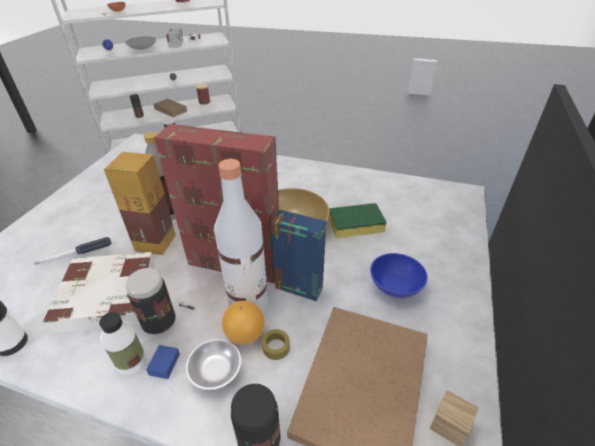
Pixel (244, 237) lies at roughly 24 inches from the camera.
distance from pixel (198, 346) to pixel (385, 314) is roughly 13 inches
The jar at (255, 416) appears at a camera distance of 19 inches.
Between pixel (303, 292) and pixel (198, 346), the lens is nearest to pixel (198, 346).
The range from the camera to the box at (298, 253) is 27 inches.
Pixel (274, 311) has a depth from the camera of 29 inches.
